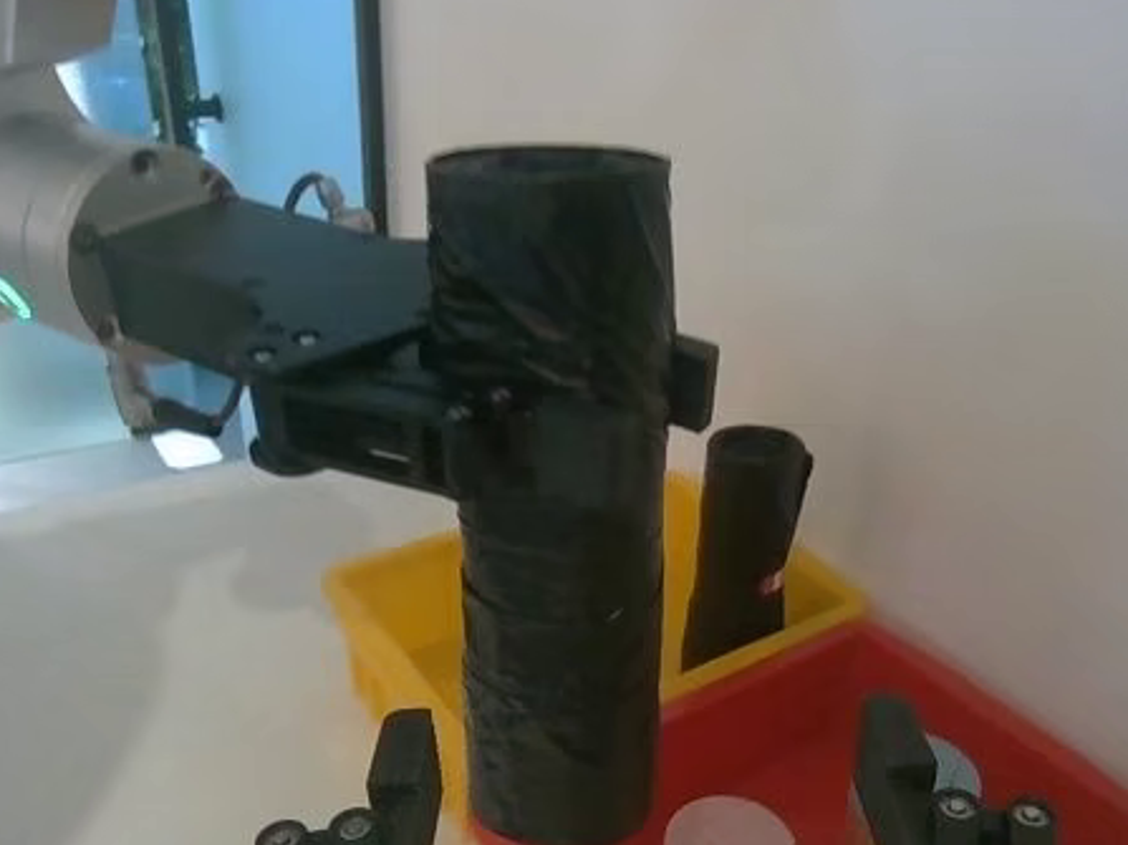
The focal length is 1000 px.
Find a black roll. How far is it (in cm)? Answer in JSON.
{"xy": [548, 238], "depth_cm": 18.2}
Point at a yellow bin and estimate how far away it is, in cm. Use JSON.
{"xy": [397, 599], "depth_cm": 54.8}
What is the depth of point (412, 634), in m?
0.57
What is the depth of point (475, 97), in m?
0.75
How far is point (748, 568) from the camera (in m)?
0.48
